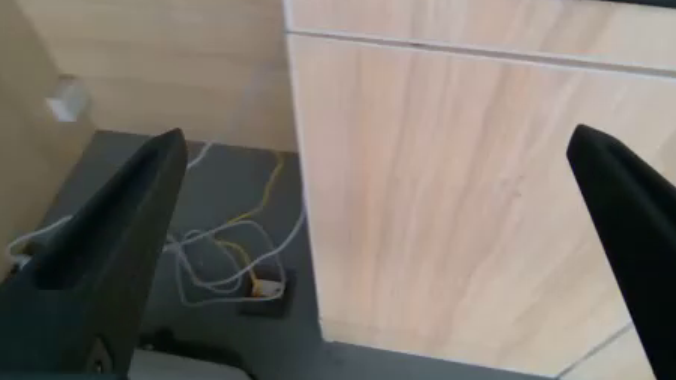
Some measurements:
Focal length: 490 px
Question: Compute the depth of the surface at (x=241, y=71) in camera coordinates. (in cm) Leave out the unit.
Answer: 116.7

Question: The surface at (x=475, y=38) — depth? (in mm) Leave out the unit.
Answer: 360

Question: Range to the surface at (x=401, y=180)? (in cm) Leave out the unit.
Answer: 55.6

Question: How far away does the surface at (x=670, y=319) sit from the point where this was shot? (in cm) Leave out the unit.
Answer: 8.7

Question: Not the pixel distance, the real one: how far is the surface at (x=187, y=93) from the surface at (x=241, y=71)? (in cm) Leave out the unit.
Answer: 19.0

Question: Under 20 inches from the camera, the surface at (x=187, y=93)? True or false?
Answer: False

